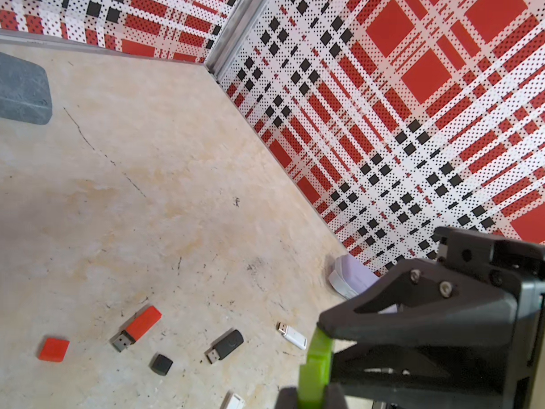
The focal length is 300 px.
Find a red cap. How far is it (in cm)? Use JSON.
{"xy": [53, 349], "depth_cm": 26.3}
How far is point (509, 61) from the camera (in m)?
0.545
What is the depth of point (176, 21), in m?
0.591
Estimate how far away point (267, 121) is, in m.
0.768
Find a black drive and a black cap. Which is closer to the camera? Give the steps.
Black drive: pixel (225, 345), depth ≈ 37.3 cm
Black cap: pixel (162, 364), depth ≈ 31.4 cm
Comparison: 31.4 < 37.3
Answer: black cap
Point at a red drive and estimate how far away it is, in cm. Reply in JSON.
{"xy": [137, 327], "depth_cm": 31.4}
